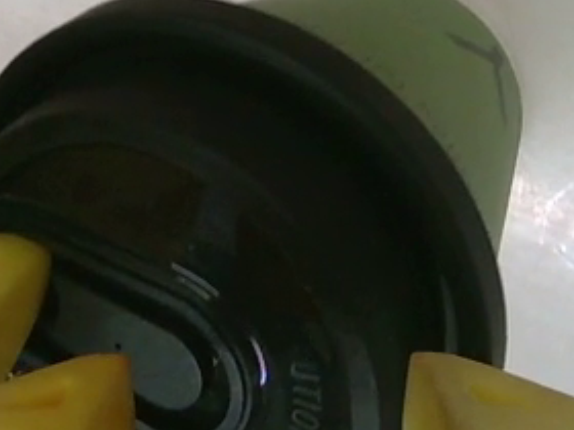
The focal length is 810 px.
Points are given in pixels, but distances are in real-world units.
The distance from point x=119, y=318 to point x=384, y=140 is 4.1 cm.
Measured from the camera, point x=341, y=168 is 9.9 cm away.
The range from the camera to point x=355, y=410 is 10.0 cm.
Going straight from point x=341, y=168 to point x=197, y=1 covers 3.1 cm.
